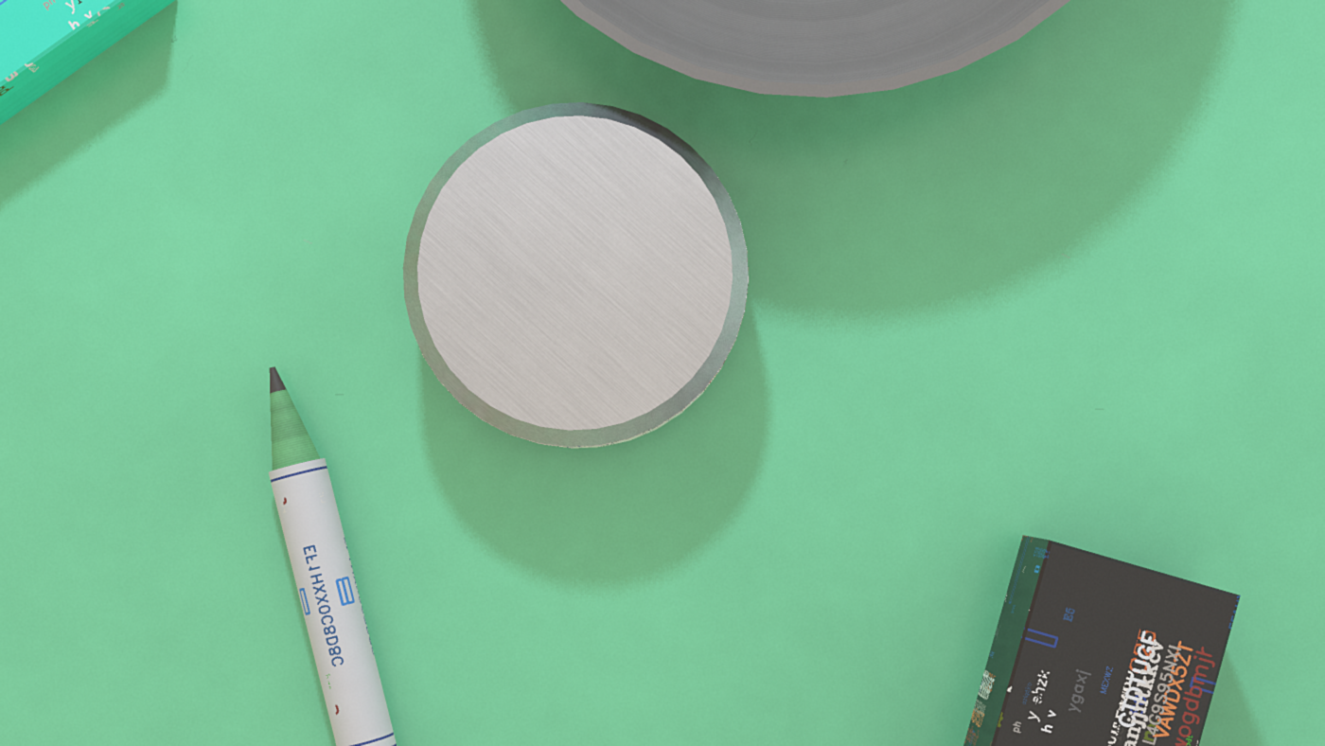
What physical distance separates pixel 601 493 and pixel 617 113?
0.099 m

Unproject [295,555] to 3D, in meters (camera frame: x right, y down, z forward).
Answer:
(-0.093, 0.046, 0.559)

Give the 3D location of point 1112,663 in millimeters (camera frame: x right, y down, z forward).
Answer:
(108, 70, 531)

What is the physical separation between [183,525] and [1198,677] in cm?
25.8

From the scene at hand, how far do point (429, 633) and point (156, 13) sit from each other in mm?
177

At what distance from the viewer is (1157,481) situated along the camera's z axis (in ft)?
1.879

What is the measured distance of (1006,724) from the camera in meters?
0.530

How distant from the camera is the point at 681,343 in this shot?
1.769 feet

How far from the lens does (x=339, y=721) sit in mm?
557

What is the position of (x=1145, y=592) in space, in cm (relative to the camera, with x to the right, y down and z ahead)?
(11.6, 5.3, 53.1)

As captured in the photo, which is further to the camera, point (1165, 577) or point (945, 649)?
point (945, 649)

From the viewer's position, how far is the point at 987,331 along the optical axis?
22.62 inches

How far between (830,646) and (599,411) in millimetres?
91

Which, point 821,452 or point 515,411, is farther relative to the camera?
point 821,452

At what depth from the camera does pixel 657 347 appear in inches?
21.23

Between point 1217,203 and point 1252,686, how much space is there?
0.125 m

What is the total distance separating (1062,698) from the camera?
20.87 inches

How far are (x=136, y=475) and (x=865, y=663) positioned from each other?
0.638 ft

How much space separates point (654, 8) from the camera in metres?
0.552

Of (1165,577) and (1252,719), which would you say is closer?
(1165,577)

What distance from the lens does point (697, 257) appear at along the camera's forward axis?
540 mm
